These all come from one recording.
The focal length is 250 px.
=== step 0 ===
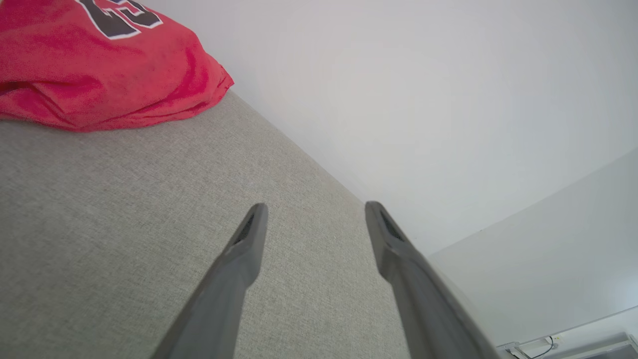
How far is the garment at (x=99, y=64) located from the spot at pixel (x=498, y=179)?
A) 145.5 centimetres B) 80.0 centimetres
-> B
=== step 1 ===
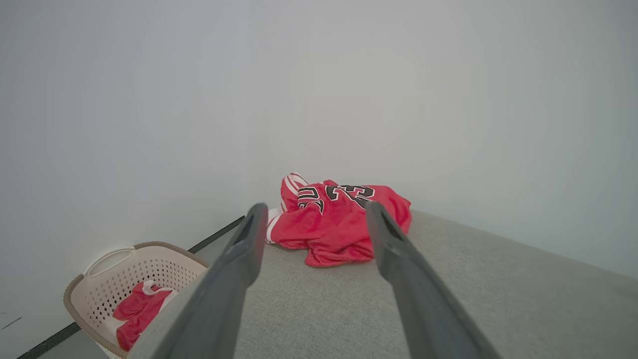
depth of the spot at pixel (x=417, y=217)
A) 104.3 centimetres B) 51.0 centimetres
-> B
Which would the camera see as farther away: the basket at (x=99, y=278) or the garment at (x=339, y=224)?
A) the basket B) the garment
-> A
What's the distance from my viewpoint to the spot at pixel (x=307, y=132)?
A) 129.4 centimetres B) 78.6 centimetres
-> B
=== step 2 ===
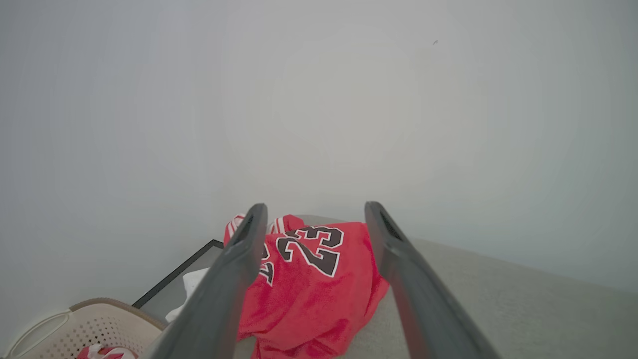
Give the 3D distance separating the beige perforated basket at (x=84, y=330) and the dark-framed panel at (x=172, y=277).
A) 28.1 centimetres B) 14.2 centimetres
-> A
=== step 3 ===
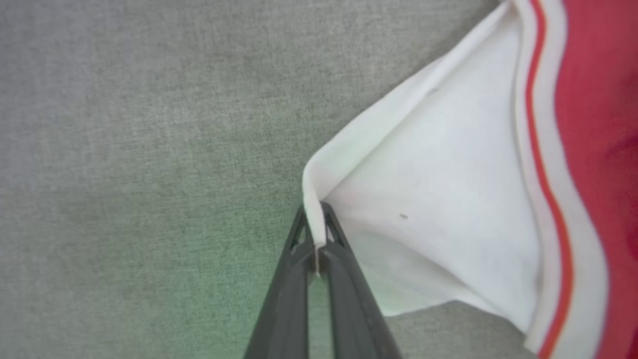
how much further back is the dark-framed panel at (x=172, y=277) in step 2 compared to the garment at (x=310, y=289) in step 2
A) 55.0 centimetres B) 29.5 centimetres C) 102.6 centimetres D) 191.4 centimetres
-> A
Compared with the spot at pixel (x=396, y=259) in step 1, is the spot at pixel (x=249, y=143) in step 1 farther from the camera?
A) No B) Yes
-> B
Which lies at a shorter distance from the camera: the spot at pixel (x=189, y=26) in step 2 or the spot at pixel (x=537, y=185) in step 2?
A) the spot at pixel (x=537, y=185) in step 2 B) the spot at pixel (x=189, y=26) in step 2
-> A
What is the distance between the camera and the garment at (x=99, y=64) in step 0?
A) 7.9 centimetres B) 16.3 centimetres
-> B
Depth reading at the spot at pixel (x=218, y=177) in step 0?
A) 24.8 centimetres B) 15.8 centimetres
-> A
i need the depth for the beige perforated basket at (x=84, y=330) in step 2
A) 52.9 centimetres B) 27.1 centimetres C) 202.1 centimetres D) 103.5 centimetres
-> A
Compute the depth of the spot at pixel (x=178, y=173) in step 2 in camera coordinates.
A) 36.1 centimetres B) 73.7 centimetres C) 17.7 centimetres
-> B
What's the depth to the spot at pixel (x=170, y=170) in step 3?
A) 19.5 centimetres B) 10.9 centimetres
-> B
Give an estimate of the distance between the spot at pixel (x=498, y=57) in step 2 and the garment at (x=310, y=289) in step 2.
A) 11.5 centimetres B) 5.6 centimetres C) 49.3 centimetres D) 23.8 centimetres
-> C
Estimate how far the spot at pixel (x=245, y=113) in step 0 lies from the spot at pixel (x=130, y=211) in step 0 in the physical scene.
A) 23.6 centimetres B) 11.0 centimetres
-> A
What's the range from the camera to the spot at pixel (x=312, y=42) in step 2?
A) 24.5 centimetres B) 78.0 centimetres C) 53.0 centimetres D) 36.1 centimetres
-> C
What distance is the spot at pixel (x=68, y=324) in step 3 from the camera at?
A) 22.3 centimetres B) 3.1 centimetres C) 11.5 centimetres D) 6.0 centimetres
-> C
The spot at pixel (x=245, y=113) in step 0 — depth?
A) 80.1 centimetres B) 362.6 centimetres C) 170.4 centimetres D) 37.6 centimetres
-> D
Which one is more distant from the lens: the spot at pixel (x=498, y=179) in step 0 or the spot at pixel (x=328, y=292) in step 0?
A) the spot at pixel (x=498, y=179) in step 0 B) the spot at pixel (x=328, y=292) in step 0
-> A
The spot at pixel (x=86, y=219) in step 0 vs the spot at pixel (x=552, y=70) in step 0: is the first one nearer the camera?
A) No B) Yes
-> B
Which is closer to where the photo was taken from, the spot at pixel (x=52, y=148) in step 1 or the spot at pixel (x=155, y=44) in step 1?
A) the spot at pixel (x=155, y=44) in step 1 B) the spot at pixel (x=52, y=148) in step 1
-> B
